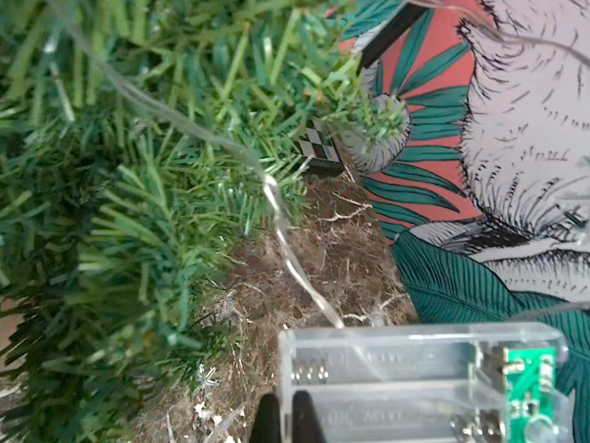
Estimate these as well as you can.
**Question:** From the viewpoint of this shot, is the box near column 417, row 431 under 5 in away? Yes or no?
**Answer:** yes

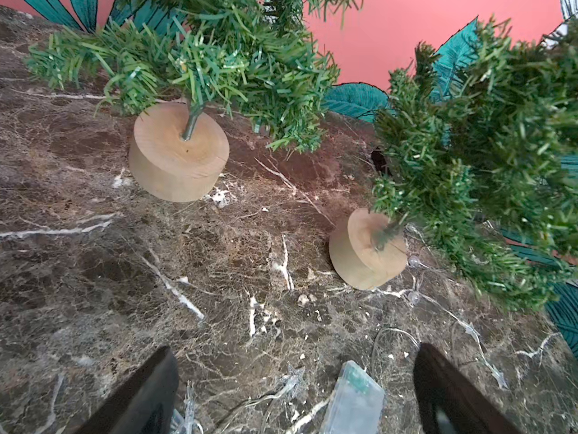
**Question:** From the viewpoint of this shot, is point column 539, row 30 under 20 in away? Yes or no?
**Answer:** no

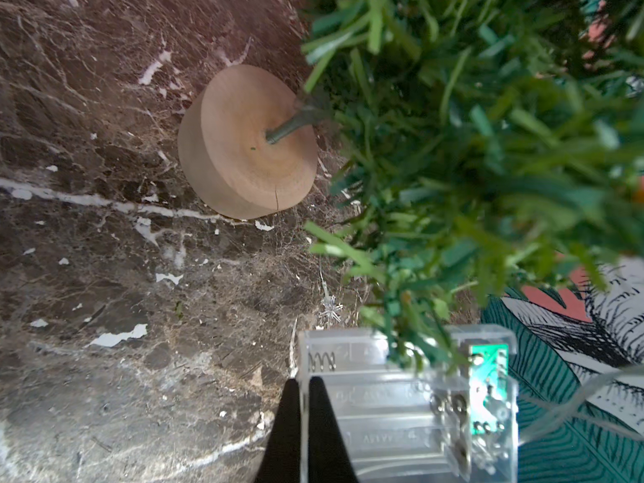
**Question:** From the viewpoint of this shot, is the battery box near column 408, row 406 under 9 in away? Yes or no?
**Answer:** yes

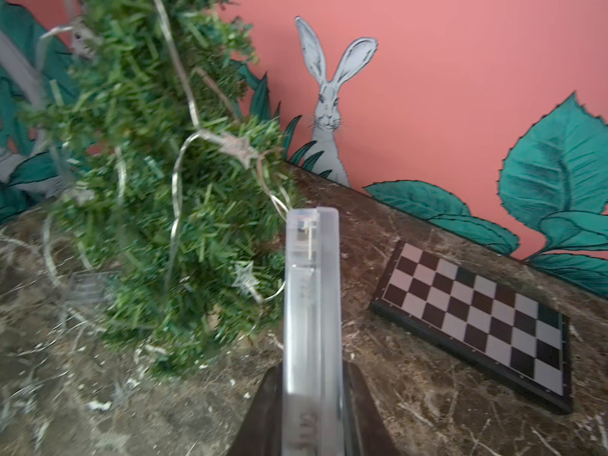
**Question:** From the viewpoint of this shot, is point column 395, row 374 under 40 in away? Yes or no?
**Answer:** yes

